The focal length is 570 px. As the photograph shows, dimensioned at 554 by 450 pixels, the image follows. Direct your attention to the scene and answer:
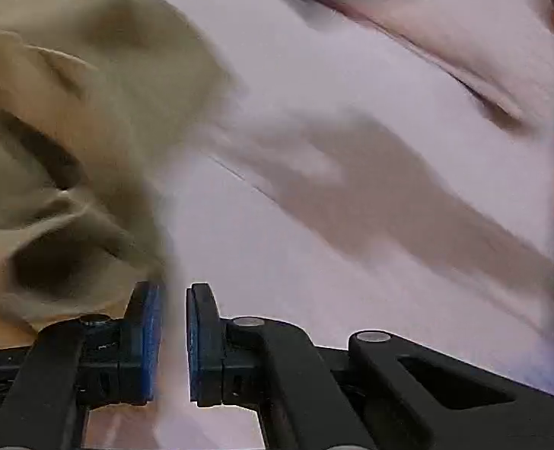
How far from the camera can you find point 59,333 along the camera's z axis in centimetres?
9.1

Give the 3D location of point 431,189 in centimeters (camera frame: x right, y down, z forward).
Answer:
(10.2, -2.1, 36.4)

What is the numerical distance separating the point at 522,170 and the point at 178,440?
14.36 inches

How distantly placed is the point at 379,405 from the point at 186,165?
230 millimetres

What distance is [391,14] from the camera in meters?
0.54

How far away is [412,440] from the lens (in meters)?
0.07

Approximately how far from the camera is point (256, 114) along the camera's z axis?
0.36 metres

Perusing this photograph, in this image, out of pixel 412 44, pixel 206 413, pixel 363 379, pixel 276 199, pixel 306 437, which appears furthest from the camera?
pixel 412 44

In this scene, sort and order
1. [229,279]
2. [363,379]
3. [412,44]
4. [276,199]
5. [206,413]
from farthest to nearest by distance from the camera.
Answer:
[412,44]
[276,199]
[229,279]
[206,413]
[363,379]

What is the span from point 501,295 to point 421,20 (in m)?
0.33

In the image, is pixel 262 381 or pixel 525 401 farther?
pixel 262 381

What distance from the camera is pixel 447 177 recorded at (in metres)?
0.38

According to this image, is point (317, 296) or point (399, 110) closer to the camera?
point (317, 296)

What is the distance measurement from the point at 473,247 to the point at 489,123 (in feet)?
0.65

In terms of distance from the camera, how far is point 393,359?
0.297 ft

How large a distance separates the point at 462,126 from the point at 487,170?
0.06 meters

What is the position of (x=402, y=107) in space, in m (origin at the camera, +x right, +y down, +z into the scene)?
(0.103, -0.091, 0.442)

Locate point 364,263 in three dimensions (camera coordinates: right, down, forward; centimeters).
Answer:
(4.4, 2.0, 28.7)

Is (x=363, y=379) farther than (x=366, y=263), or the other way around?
(x=366, y=263)

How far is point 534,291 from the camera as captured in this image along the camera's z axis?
0.32 meters

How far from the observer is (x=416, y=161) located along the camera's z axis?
38.6 cm

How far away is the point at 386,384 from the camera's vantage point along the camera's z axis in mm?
83
